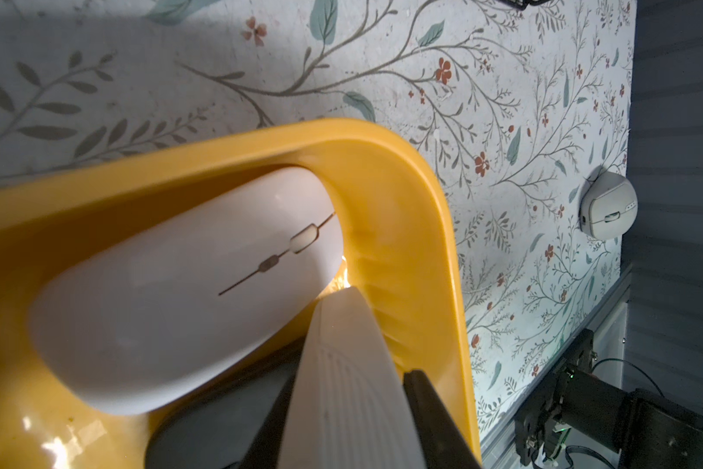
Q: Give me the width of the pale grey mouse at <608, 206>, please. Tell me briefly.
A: Approximately 6.7 centimeters.
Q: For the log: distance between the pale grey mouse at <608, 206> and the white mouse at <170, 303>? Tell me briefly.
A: Estimated: 42.9 centimeters.
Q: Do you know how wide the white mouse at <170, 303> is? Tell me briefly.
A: 5.4 centimeters
